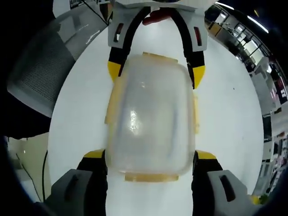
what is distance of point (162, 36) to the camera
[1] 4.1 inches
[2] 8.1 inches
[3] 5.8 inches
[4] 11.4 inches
[4]
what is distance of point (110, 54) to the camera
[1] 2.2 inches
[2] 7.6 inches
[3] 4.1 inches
[3]
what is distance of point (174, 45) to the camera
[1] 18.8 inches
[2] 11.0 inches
[2]
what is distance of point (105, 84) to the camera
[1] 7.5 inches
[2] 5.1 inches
[1]
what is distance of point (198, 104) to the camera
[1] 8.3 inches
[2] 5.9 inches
[1]
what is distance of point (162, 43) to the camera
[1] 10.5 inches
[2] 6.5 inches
[1]
